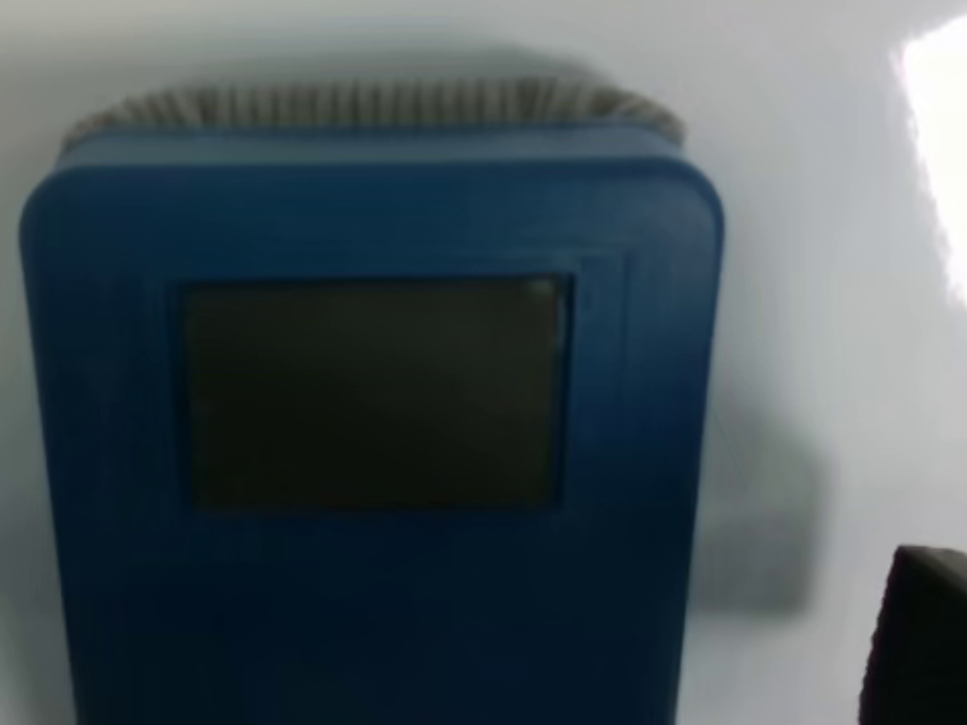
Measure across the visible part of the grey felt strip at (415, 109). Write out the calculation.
True size ≈ 5.5 cm
Opposite edges: (89, 115), (662, 105)
Size in the image = √((662 - 89)² + (115 - 105)²) = 573 px
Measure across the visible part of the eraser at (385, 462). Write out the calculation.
True size ≈ 5.6 cm
Opposite edges: (47, 462), (699, 462)
Size in the image = 699 - 47 = 652 px
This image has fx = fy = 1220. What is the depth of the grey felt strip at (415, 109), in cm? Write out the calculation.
Distance from the camera = focal length · true size / size in the image = 1220 · 5.5 / 573 = 11.7 cm
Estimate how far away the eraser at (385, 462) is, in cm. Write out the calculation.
Distance from the camera = focal length · true size / size in the image = 1220 · 5.6 / 652 = 10.5 cm
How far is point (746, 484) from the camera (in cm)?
12.5
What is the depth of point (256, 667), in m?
0.112
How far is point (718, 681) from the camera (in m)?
0.132
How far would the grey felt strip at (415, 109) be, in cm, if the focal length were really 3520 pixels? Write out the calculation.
Distance from the camera = focal length · true size / size in the image = 3520 · 5.5 / 573 = 33.8 cm
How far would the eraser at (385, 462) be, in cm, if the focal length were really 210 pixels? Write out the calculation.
Distance from the camera = focal length · true size / size in the image = 210 · 5.6 / 652 = 1.8 cm
